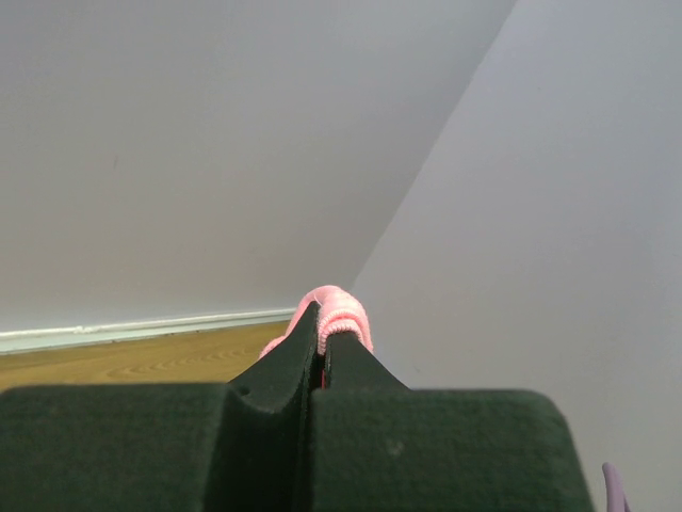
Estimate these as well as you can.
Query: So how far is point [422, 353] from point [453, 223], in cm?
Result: about 27.4 cm
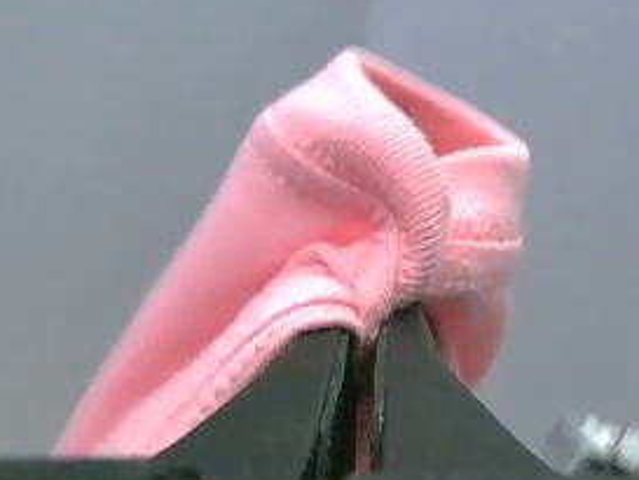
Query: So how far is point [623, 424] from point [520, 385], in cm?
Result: about 11.8 cm
